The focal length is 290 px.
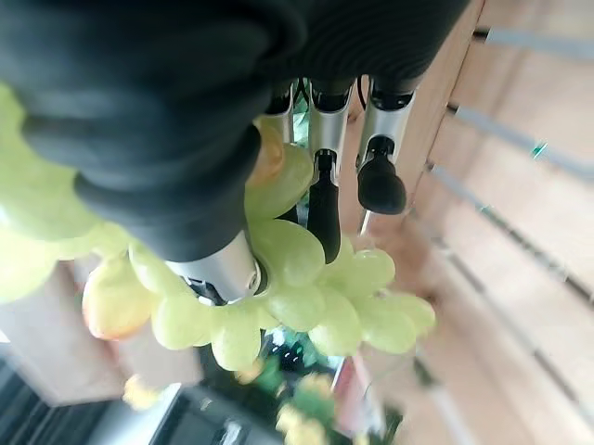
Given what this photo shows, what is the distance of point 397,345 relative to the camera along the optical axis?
0.423 ft

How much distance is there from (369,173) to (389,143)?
1.7 centimetres

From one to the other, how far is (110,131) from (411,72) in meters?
0.079

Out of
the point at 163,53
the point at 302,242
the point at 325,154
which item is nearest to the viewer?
the point at 163,53

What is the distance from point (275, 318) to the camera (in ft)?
0.371

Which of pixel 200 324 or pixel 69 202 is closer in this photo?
pixel 69 202

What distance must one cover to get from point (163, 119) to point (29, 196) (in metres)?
0.046

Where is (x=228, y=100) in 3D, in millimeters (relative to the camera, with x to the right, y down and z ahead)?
(-9, -23, 49)

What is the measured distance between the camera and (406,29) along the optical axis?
6.6 centimetres

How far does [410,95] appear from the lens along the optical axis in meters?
0.122

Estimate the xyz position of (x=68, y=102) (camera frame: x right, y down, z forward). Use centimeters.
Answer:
(-3.1, -2.0, 4.3)

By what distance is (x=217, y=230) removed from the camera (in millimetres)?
65

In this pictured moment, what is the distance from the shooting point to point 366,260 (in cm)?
14.8

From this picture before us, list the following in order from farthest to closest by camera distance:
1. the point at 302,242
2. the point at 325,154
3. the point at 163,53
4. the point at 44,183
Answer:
the point at 325,154 > the point at 302,242 > the point at 44,183 > the point at 163,53

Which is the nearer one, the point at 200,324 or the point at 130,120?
the point at 130,120

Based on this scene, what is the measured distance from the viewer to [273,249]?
10.5 centimetres

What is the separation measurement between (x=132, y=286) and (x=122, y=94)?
0.281 ft

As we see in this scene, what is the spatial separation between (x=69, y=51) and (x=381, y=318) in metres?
0.136

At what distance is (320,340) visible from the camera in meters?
0.120

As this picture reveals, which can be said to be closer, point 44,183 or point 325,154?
point 44,183

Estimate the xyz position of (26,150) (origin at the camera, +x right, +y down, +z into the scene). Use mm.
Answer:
(-53, -18, 60)

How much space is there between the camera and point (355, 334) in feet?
0.396
